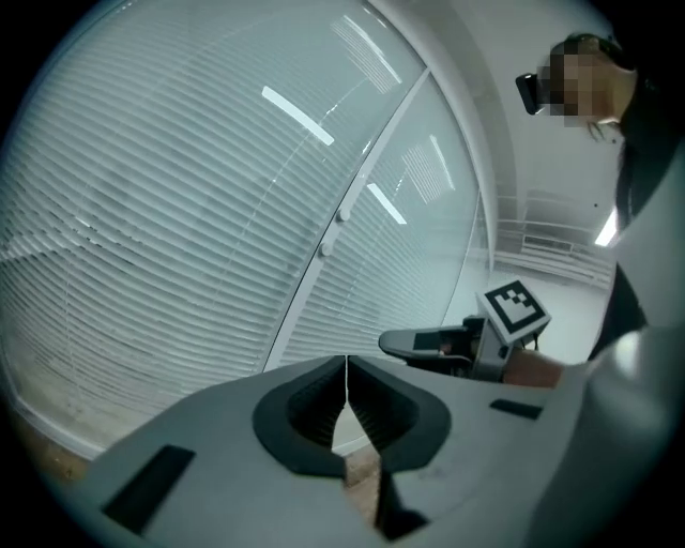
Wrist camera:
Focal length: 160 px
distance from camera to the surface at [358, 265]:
48.2 centimeters
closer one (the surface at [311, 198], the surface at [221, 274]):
the surface at [221, 274]
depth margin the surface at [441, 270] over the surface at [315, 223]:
52.4 centimeters
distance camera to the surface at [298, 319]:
39.0 centimeters
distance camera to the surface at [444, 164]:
75.7 centimeters
